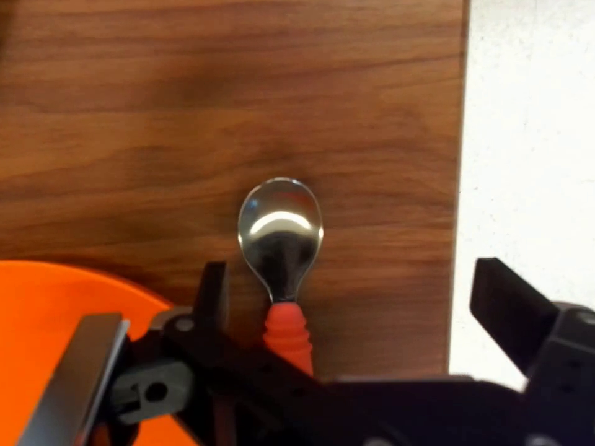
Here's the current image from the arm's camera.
Question: Can you tell how far the point at [247, 86] is from the camera? Tell me briefly.
Answer: Looks like 16.1 centimeters.

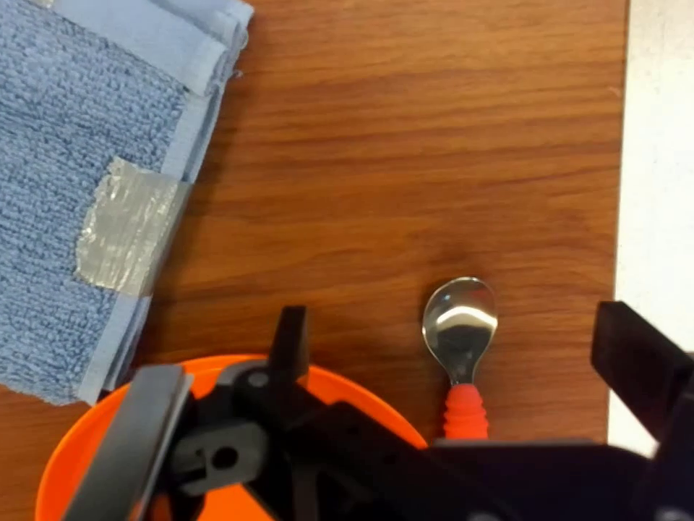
Question: Can you tell how far the point at [28, 357] is from the camera? Tell me briefly.
Answer: Looks like 20.4 centimeters.

